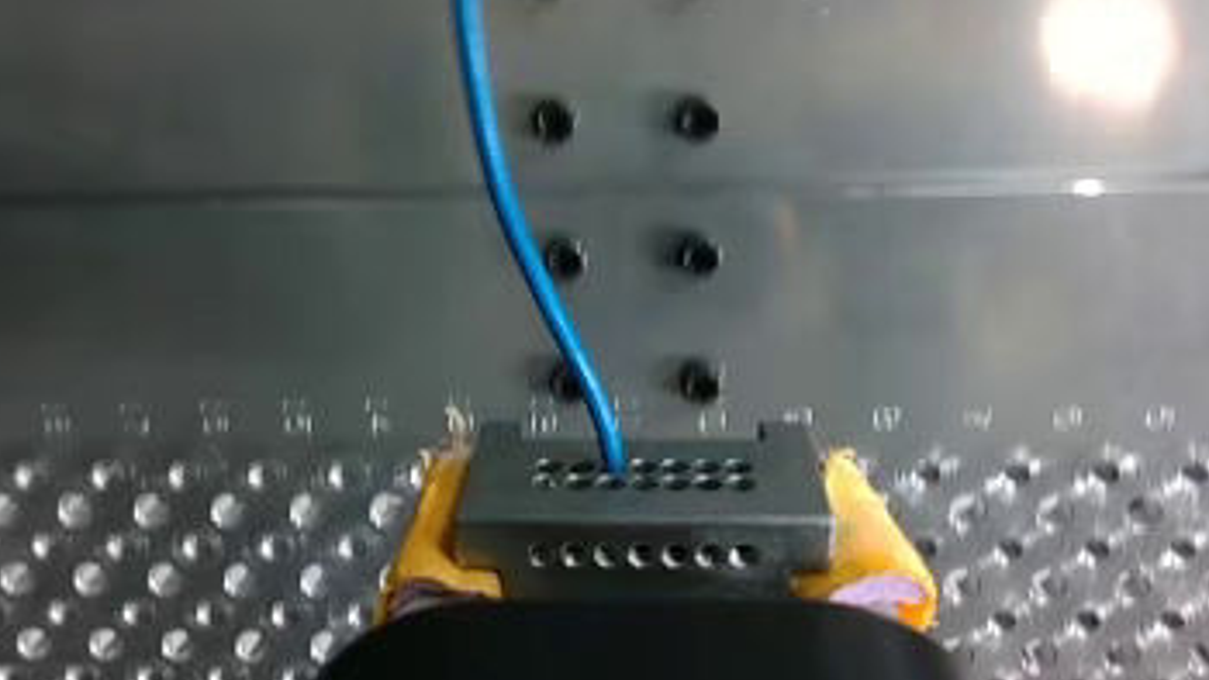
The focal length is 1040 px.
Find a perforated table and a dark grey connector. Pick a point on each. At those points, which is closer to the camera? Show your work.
Perforated table: at (150, 598), depth: about 27.0 cm
Dark grey connector: at (644, 495), depth: about 11.6 cm
Comparison: 11.6 < 27.0
Closer: dark grey connector
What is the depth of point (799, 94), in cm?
21.7
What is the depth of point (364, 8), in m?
0.218
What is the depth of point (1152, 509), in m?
0.245
